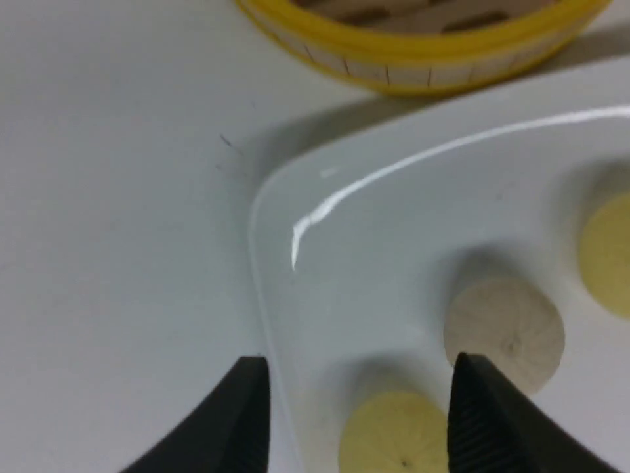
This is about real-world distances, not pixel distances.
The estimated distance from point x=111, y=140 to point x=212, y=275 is 9 cm.
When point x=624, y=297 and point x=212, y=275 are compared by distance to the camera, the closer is point x=624, y=297.
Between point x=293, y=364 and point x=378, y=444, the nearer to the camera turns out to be point x=378, y=444.
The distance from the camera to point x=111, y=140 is 32 cm.
